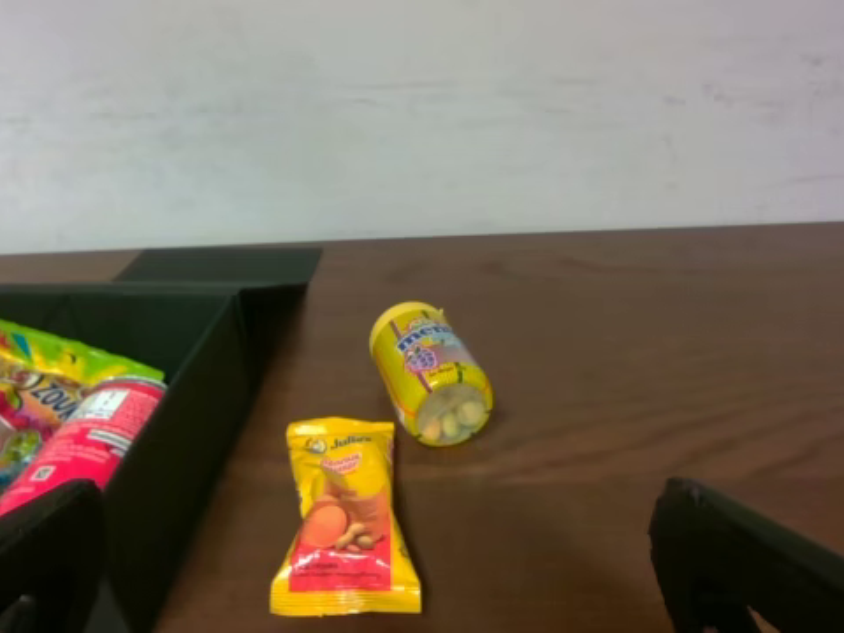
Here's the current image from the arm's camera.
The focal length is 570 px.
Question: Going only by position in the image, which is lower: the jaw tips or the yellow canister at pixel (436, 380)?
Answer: the jaw tips

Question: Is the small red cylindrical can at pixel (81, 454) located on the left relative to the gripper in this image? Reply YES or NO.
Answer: YES

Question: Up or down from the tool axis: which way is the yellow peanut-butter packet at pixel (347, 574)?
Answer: down

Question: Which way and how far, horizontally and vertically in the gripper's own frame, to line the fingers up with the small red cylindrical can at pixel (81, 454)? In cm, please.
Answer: left 13.1 centimeters; down 9.2 centimeters

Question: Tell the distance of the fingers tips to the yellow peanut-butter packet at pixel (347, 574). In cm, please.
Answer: 17.4 centimeters

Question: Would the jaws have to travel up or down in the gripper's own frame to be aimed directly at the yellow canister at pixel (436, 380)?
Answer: down

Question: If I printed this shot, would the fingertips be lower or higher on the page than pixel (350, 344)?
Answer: lower

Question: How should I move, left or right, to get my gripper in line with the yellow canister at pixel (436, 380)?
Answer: right

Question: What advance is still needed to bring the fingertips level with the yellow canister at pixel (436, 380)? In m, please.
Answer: 0.197 meters

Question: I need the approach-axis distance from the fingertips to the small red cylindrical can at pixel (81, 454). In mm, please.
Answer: 133 millimeters

